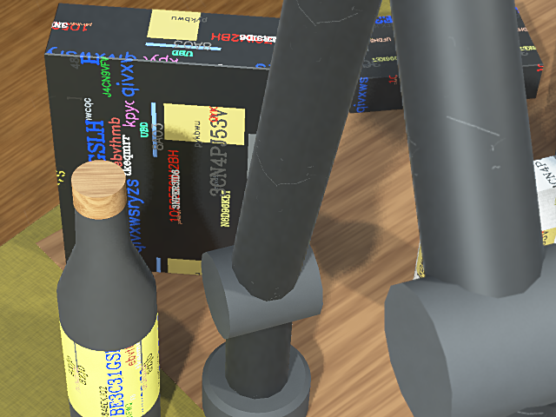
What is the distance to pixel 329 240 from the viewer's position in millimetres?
1044

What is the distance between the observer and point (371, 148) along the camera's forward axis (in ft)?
3.673

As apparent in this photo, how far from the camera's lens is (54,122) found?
2.988ft

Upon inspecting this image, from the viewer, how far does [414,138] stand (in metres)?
0.471

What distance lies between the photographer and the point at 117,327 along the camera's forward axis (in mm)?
801

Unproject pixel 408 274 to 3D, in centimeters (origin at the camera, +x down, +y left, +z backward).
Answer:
(5.0, -9.9, -102.3)

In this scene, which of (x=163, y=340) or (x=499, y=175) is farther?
(x=163, y=340)

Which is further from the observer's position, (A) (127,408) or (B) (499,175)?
(A) (127,408)

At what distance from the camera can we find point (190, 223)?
974 millimetres

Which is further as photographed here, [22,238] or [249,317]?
[22,238]

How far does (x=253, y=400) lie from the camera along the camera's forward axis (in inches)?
35.11

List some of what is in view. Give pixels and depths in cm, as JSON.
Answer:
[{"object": "box", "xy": [160, 119], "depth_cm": 90.4}]

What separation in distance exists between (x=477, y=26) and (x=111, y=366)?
1.430 ft

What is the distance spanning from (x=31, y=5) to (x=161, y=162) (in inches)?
62.60

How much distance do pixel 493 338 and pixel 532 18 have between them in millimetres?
841

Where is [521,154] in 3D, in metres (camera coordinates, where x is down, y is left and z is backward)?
(-0.019, -0.084, -0.465)

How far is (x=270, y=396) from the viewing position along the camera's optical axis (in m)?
0.895

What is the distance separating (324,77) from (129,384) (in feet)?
0.984
